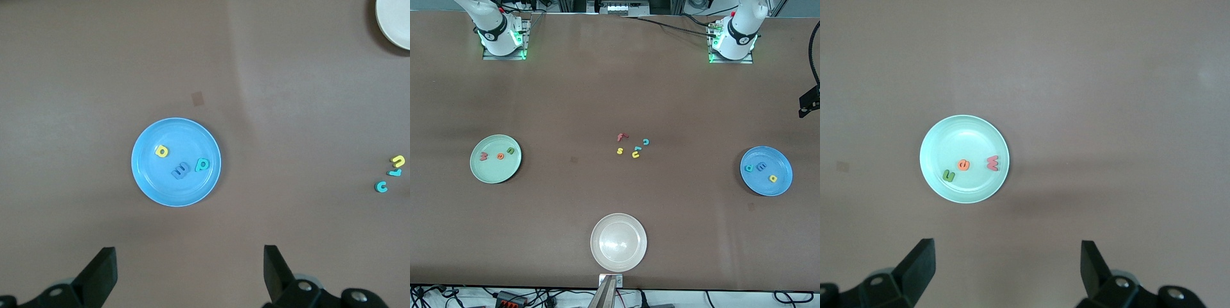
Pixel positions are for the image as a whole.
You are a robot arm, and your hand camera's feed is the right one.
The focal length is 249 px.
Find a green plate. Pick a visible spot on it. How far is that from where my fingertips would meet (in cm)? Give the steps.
Where the fingertips would meet: at (1010, 245), depth ≈ 16.4 cm
Green plate: at (965, 138), depth ≈ 56.3 cm
Forward = object depth − fingertip depth = 56.3 − 16.4 = 39.9 cm
Right of the fingertips ≈ -12.9 cm
Down from the fingertips ≈ -9.8 cm
Straight-line distance = √(forward² + right² + down²) = √(39.9² + (-12.9)² + (-9.8)²) = 43.1 cm
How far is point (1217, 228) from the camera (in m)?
0.58
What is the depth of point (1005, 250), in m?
0.60
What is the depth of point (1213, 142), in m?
0.56
